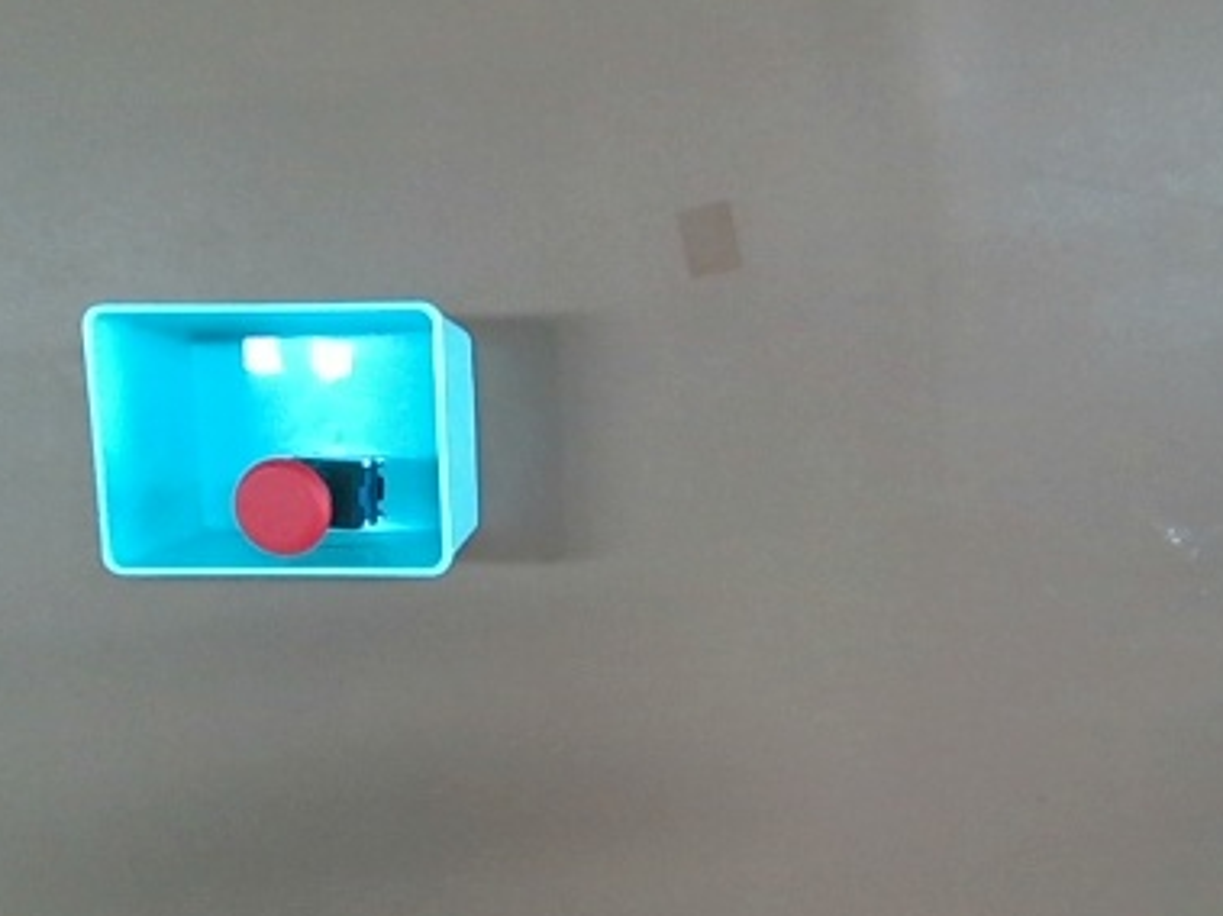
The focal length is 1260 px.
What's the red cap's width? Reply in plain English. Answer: The span of the red cap from edge to edge is 1.5 inches.
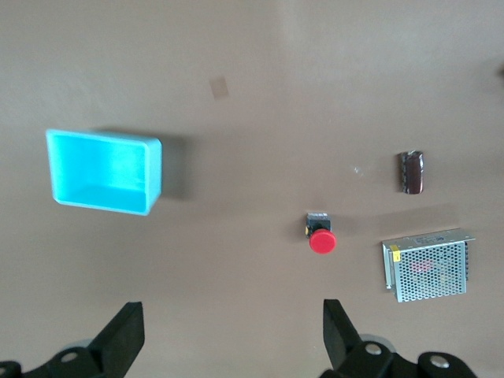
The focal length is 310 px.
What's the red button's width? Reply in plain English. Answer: The span of the red button from edge to edge is 1.5 inches.
